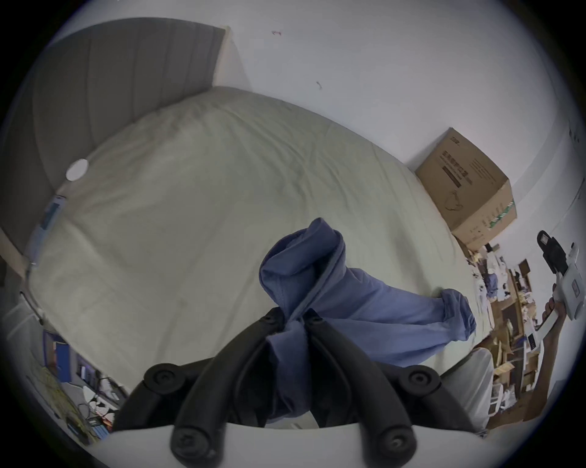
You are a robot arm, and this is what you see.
### Camera distance of the surface at (x=410, y=266)? A rough figure will do.
About 36 cm.

### Could you figure out which of the surface at (x=172, y=286) and the surface at (x=173, y=331) is farther away?
The surface at (x=172, y=286).

### Depth of the surface at (x=213, y=355) from the viewer? A rough figure will do.
About 15 cm.

